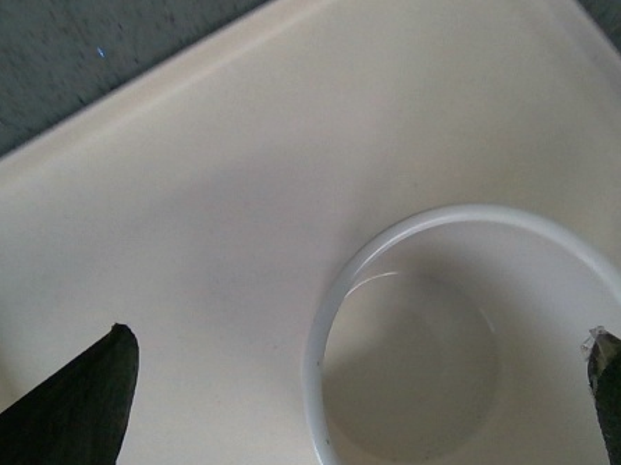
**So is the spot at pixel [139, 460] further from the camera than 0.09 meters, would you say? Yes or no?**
Yes.

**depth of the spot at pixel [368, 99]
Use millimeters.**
243 millimeters.

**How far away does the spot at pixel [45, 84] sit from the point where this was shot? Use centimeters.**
23.5 centimeters.

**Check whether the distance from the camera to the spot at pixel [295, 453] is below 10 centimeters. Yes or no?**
No.

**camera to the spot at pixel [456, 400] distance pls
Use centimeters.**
20.7 centimeters.

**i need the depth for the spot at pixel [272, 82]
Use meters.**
0.242 meters.

